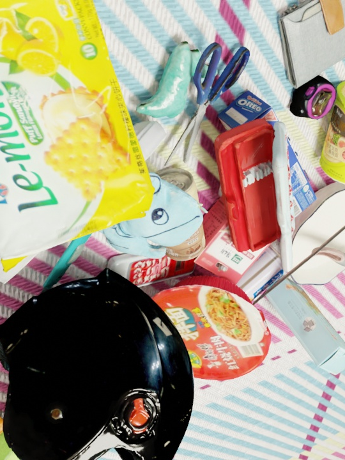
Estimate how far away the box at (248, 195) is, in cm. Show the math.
Edge pixels: (271, 125), (285, 272)
Actual size ≈ 18.3 cm
Apparent size = sqrt((285 - 271)^2 + (272 - 125)^2) = 148 px
Focal length ≈ 590 px
Distance from the camera = focal length * actual size / apparent size = 590 * 18.3 / 148 = 73.0 cm
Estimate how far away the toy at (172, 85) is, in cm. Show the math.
Edge pixels: (196, 49), (154, 118)
Actual size ≈ 9.1 cm
Apparent size = sqrt((196 - 154)^2 + (118 - 49)^2) = 81 px
Distance from the camera = focal length * actual size / apparent size = 590 * 9.1 / 81 = 66.3 cm
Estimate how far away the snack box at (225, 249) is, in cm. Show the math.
Edge pixels: (221, 198), (237, 283)
Actual size ≈ 12.6 cm
Apparent size = sqrt((237 - 221)^2 + (283 - 198)^2) = 86 px
Distance from the camera = focal length * actual size / apparent size = 590 * 12.6 / 86 = 86.4 cm
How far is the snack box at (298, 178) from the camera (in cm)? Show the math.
Edge pixels: (234, 99), (313, 202)
Actual size ≈ 17.6 cm
Apparent size = sqrt((313 - 234)^2 + (202 - 99)^2) = 130 px
Distance from the camera = focal length * actual size / apparent size = 590 * 17.6 / 130 = 79.9 cm
